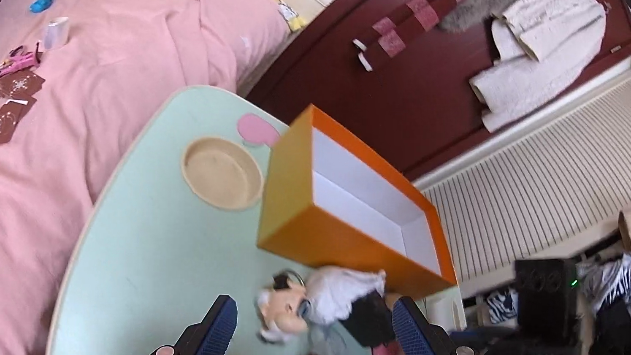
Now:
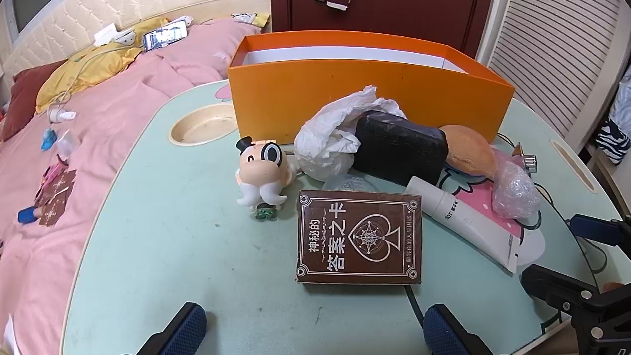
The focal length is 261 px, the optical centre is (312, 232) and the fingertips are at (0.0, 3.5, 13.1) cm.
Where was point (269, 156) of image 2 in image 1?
[302, 314]
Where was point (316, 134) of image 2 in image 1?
[334, 301]
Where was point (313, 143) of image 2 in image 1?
[330, 307]
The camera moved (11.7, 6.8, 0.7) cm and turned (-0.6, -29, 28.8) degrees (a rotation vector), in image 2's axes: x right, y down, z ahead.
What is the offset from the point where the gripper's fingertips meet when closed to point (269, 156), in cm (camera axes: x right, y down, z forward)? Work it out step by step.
In image 1: (302, 314)
Lens distortion: small
Corrected for the turn = (302, 314) rotated by (0.6, 29, -28.8) degrees = (488, 281)
Parallax in x = 488 − 269 = 219 px
Pixels from centre = 488 − 312 = 176 px
Depth = (focal length × move right − pixels from centre × move ahead) / parallax = (261 × 11.7 − 176 × 0.7) / 219 = (3053.7 − 123.2) / 219 = 2930.5 / 219 = 13.4 cm
Right of the camera ≈ -2.3 cm
Down from the camera ≈ -4.1 cm
Offset = (right, down, depth) − fingertips = (-2.3, -4.1, 13.4) − (0.0, 3.5, 13.1) = (-2.3, -7.6, 0.3) cm
Between the fingers? no
